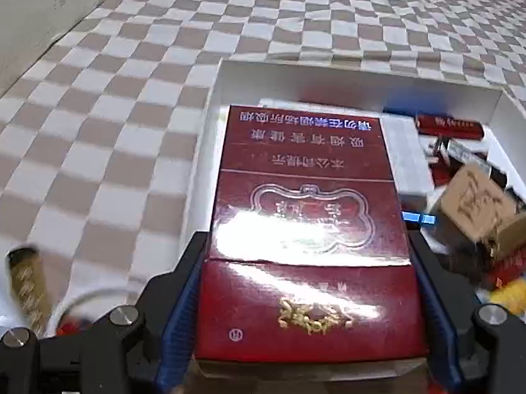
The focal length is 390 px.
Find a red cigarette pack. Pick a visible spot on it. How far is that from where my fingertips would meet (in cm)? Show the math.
Where the fingertips would meet: at (303, 242), depth ≈ 13.1 cm
Red cigarette pack: at (306, 276), depth ≈ 9.3 cm
Forward = object depth - fingertip depth = 9.3 - 13.1 = -3.8 cm
Right of the fingertips ≈ 0.1 cm
Down from the fingertips ≈ -0.1 cm
Distance = √(forward² + right² + down²) = √((-3.8)² + 0.1² + (-0.1)²) = 3.8 cm
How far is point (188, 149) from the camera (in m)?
0.316
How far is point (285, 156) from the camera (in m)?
0.121
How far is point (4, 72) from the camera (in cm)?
30.5
